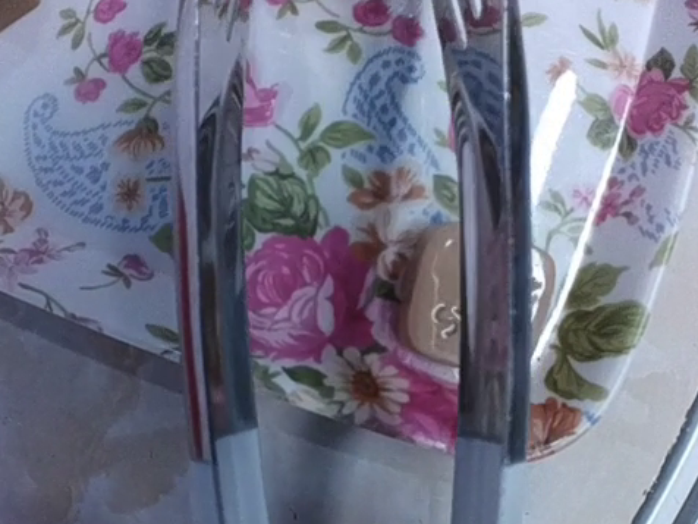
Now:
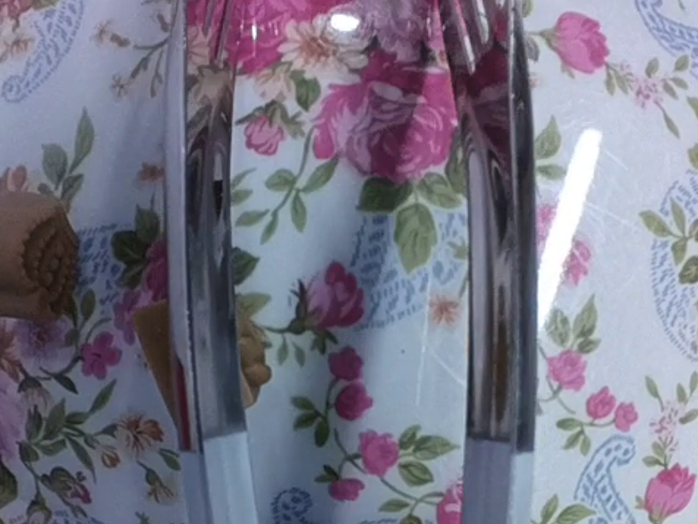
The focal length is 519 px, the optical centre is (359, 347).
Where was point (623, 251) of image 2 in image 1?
out of view
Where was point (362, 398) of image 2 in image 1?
[118, 3]
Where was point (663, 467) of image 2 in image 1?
hidden
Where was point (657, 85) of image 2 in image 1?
out of view
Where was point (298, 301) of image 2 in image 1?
out of view
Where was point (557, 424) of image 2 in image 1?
[317, 26]
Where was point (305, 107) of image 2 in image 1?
out of view
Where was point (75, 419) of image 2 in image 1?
out of view
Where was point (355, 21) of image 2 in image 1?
out of view
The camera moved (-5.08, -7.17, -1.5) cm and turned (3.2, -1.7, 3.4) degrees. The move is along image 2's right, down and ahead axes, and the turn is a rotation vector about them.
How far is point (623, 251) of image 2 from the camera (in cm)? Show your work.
Match in image 1: out of view, so can't triangulate
Estimated depth ≈ 10.0 cm
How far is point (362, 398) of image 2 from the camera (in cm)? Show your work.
Match in image 1: (118, 3)
Lens distortion: too large to triangulate
Estimated depth ≈ 10.1 cm
